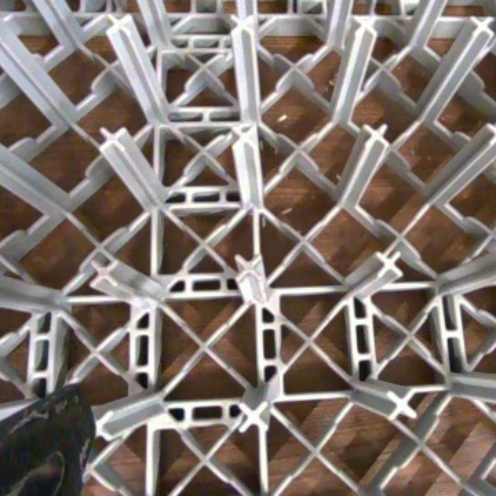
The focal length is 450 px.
- Estimate the left/right move needed to align the gripper with the grey dishwasher rack located at (x=248, y=276). [cm]
- 2.4 cm to the left.
- How far ahead of your fingertips is the grey dishwasher rack located at (x=248, y=276), counting only the way the gripper faces in cm?
- 7.9 cm.
